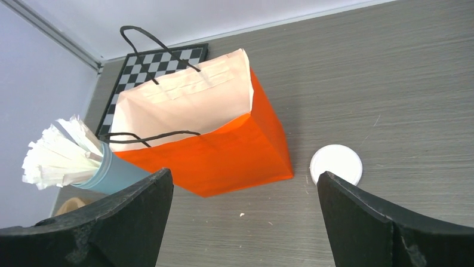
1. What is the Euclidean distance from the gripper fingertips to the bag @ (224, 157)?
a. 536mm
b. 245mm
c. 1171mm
b
